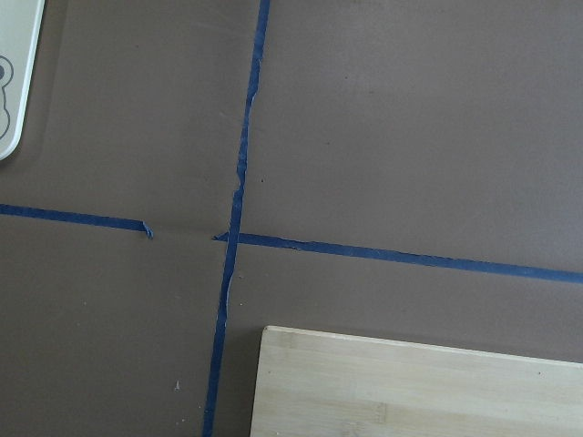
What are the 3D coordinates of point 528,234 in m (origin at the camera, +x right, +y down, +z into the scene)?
(0.225, 0.017, 0.402)

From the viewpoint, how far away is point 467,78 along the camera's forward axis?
1.350ft

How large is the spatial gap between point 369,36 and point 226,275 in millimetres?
274

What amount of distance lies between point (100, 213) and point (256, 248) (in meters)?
0.158

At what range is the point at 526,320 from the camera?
1.305ft

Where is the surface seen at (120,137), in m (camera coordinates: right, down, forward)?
(-0.171, -0.079, 0.419)

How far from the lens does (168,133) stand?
1.371ft

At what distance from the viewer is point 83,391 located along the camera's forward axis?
40.7 cm

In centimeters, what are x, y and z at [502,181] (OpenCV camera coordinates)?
(20.2, -3.4, 40.5)

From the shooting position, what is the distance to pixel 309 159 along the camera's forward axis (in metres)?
0.412

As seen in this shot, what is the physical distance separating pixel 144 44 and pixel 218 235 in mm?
207

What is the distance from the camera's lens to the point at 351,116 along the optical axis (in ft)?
1.355

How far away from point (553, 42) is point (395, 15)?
0.512ft

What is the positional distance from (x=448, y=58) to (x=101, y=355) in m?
0.446

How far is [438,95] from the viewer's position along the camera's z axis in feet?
1.350

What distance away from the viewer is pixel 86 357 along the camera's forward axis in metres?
0.409

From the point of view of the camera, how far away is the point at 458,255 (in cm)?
40.3

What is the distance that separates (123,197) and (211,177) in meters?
0.090
